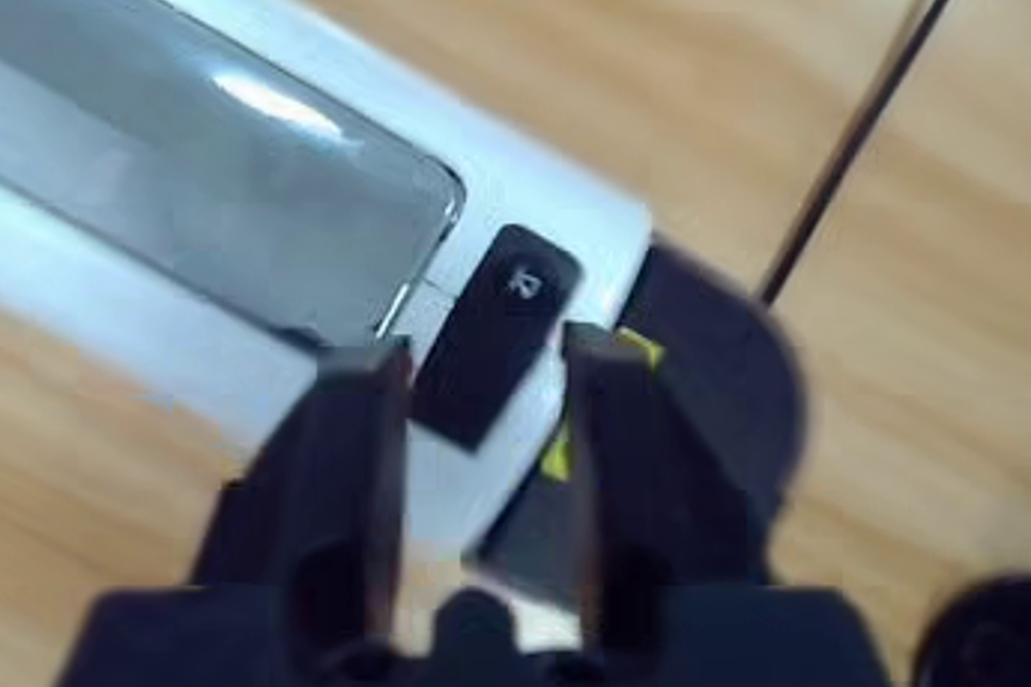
Measured across, the black button comes to 0.7 inches.
The distance from the camera to the black button is 7.2 inches.
The length of the black button is about 1.8 inches.
